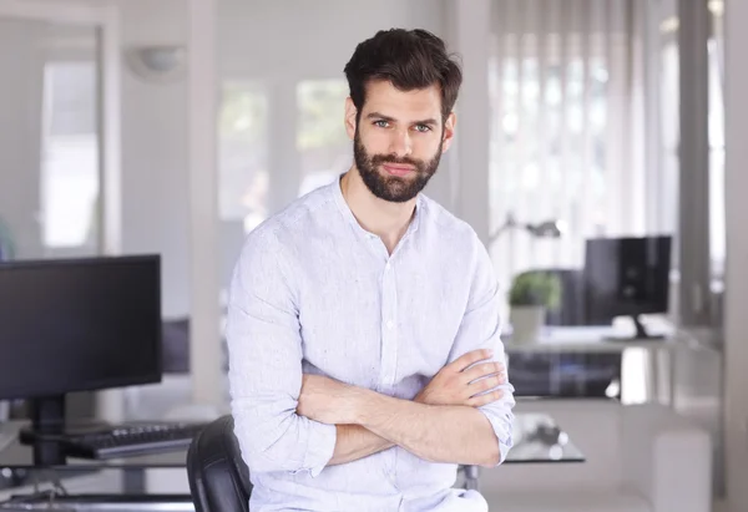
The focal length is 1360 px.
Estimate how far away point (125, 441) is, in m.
3.551
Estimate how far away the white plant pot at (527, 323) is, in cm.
546.1
